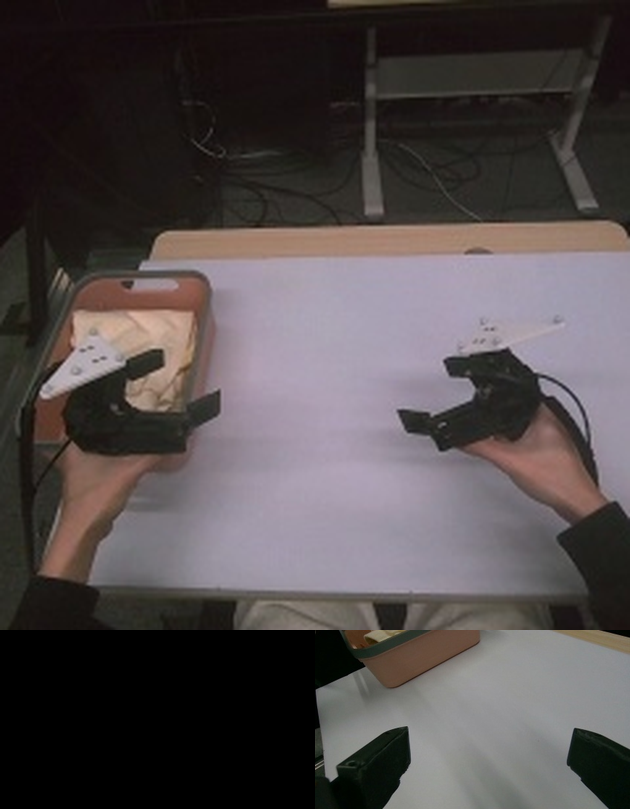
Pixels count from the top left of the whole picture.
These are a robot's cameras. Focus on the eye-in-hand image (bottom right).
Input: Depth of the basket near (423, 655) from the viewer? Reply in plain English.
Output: The photo places the basket near (423, 655) at a depth of 314mm.
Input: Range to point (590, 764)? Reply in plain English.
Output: From the viewpoint of this photo, point (590, 764) is 71mm away.
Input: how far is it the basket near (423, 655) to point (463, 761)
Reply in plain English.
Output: From the basket near (423, 655) to point (463, 761) it is 224mm.
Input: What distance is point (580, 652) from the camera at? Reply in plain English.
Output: The camera is separated from point (580, 652) by 304mm.
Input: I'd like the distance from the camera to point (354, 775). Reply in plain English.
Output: The camera depth at point (354, 775) is 53mm.
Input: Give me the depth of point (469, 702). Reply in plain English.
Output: Looking through the camera, point (469, 702) is about 272mm away.
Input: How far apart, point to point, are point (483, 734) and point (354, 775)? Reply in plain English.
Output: Measured point to point, point (483, 734) and point (354, 775) are 184mm apart.
